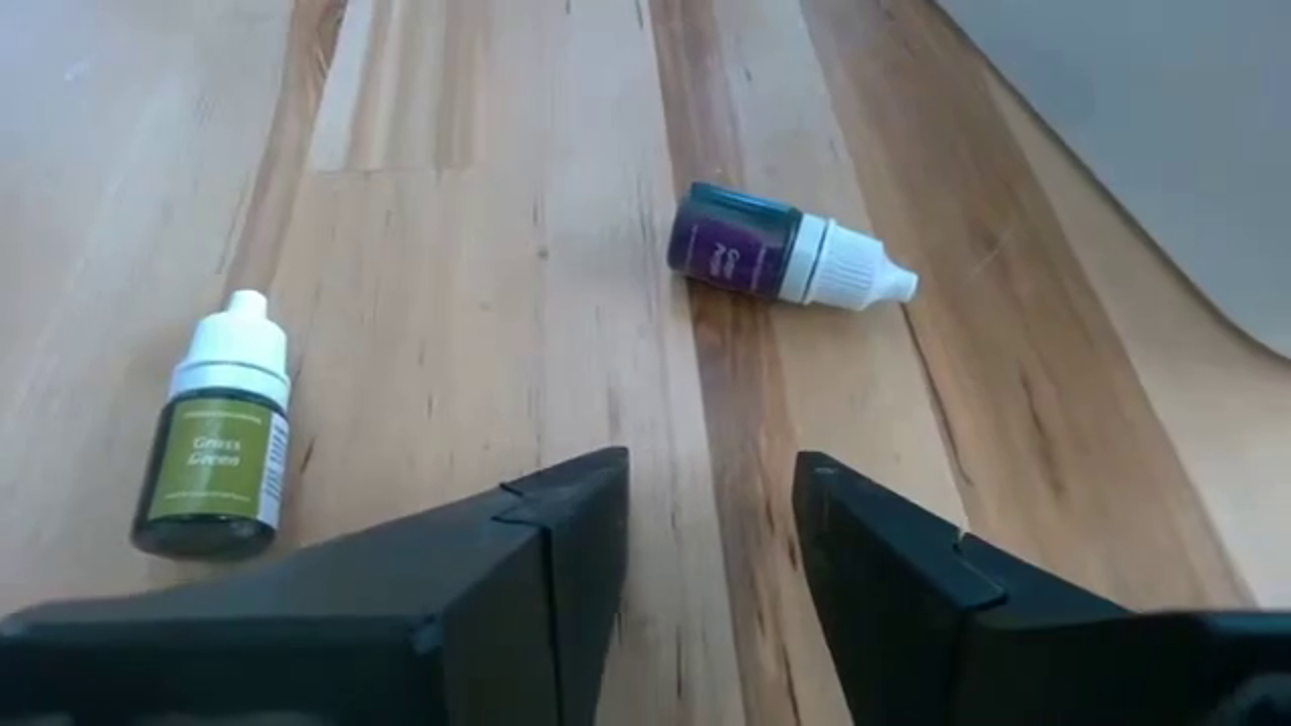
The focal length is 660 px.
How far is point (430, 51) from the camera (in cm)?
18.4
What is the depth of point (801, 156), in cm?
16.4
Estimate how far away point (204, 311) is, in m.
0.138
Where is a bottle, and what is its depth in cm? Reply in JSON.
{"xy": [216, 460], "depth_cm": 10.4}
